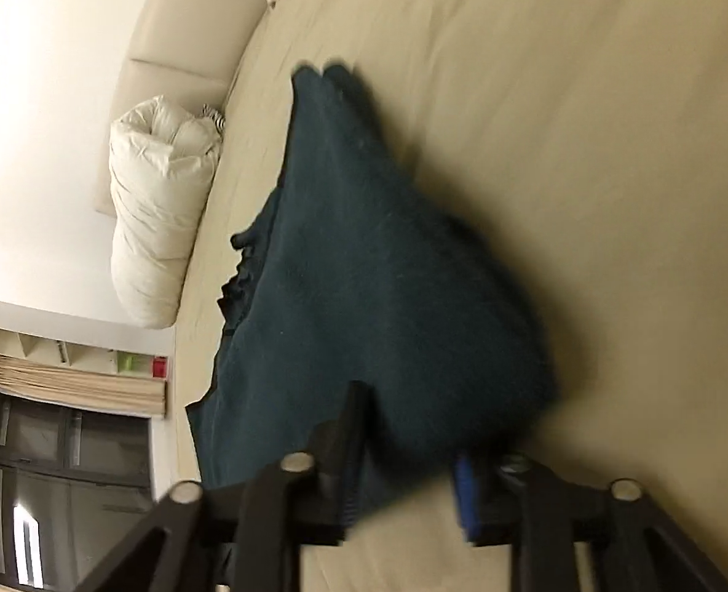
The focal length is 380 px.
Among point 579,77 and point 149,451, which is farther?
point 149,451

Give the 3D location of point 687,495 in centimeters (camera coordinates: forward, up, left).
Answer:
(6.9, -6.1, -9.4)

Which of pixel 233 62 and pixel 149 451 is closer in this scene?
pixel 233 62

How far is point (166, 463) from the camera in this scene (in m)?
2.379

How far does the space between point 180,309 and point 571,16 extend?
5.510 ft

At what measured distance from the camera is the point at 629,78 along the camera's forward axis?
95mm

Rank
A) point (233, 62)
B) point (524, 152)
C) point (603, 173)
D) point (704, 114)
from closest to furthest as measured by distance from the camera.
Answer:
point (704, 114)
point (603, 173)
point (524, 152)
point (233, 62)

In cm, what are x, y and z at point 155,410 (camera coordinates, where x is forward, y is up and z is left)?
(254.5, -88.9, 165.3)

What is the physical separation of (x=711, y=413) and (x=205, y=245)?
3.883 ft

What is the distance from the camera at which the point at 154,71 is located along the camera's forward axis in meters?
1.369

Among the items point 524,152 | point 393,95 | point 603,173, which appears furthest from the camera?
point 393,95

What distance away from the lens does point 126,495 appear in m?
2.161

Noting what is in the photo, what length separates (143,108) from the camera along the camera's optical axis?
1239 mm

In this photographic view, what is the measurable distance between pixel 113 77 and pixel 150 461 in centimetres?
262.4

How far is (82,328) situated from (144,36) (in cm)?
185.8

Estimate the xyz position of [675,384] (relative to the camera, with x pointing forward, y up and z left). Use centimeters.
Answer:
(8.1, -2.7, -9.0)

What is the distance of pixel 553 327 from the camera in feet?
0.388

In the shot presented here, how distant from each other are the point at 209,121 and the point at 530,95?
162.0 centimetres

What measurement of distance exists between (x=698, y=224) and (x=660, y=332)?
0.116 ft

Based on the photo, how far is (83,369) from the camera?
2.327m

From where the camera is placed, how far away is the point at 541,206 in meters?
0.129

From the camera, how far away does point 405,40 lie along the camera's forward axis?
0.232 m

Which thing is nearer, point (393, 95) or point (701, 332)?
point (701, 332)
